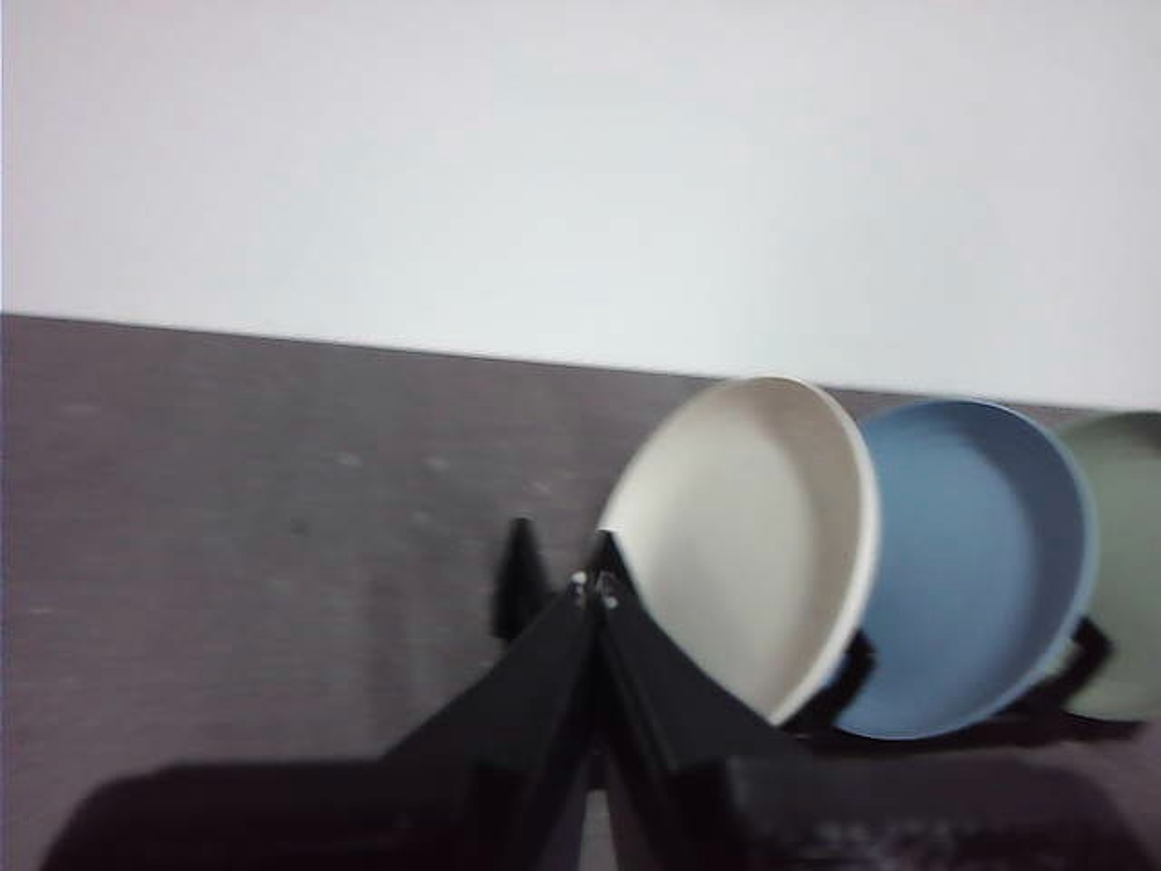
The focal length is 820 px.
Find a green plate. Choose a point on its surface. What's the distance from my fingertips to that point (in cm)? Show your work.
Where the fingertips would meet: at (593, 603), depth ≈ 13.3 cm
Green plate: at (1114, 445), depth ≈ 55.8 cm
Ahead = object depth - fingertip depth = 55.8 - 13.3 = 42.5 cm
Right of the fingertips ≈ 35.1 cm
Down from the fingertips ≈ -2.1 cm
Straight-line distance = √(ahead² + right² + down²) = √(42.5² + 35.1² + (-2.1)²) = 55.2 cm
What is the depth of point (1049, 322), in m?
0.930
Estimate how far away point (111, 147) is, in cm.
63.9
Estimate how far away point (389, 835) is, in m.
0.052
